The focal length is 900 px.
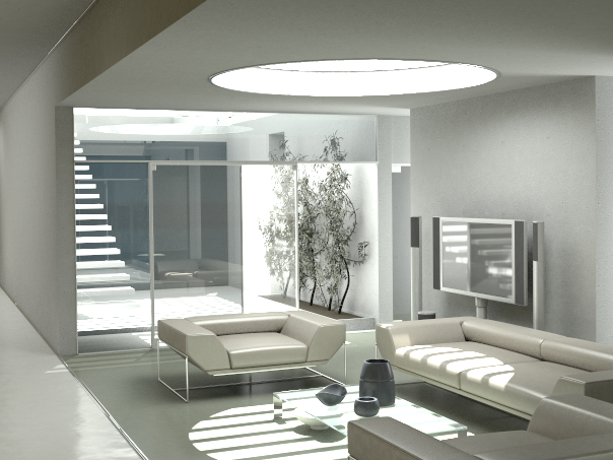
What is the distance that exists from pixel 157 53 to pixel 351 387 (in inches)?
118

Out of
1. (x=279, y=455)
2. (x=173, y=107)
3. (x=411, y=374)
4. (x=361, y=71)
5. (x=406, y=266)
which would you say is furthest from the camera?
(x=406, y=266)

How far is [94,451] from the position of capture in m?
6.16

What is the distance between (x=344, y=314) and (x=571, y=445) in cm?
791

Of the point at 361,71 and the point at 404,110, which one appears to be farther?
the point at 404,110

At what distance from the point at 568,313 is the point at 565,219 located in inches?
32.4

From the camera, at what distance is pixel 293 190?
10.8 m

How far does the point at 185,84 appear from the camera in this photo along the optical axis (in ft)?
25.9

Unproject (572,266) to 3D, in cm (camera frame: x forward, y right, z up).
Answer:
(787, 233, -32)

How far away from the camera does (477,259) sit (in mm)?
8837

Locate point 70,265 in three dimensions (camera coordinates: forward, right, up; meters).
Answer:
(9.81, -2.57, -0.39)

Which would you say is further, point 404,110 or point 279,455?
point 404,110

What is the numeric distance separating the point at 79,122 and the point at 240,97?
77.2 inches

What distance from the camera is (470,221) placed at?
893 cm

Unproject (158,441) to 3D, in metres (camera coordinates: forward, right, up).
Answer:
(6.39, -1.04, -1.49)

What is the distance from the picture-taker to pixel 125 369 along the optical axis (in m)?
9.02

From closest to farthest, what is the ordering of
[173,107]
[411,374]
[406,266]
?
[411,374] → [173,107] → [406,266]

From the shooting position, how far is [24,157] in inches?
500

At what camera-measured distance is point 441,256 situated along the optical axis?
9.44 metres

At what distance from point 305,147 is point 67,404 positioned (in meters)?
4.57

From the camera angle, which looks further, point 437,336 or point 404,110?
point 404,110

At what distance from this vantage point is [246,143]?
10545 millimetres

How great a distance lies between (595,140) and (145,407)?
4.35m
